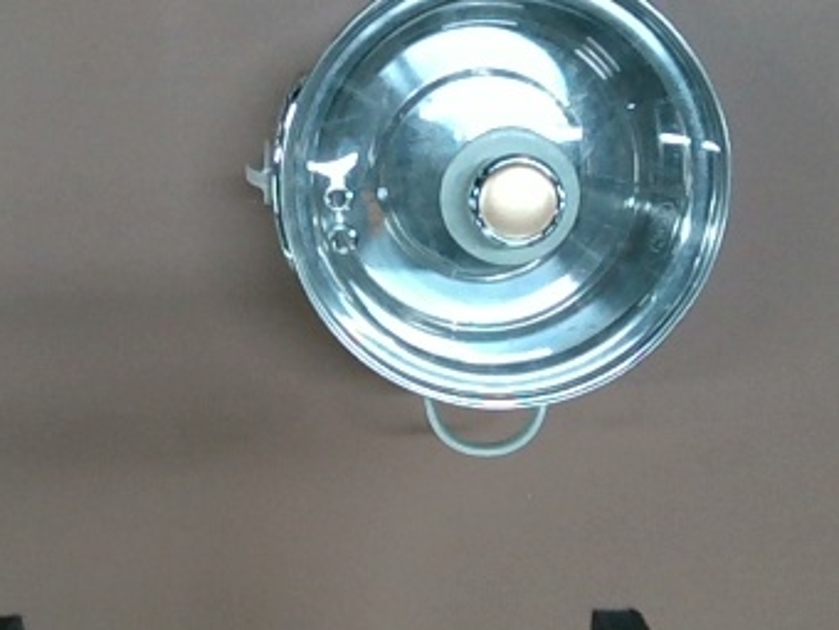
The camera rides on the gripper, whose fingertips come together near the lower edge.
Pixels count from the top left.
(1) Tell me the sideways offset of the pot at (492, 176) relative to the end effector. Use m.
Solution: right: 0.071 meters
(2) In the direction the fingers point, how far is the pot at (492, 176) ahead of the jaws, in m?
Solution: 0.310 meters
